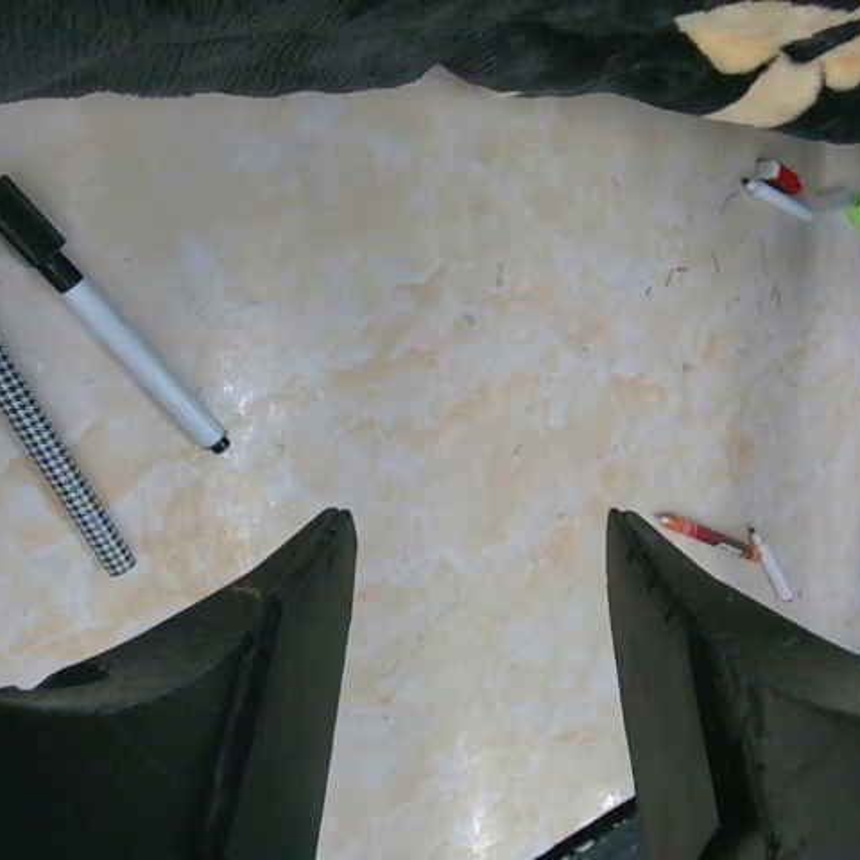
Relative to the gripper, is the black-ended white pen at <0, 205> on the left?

yep

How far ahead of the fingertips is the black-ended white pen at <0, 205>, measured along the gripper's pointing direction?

approx. 10.1 centimetres

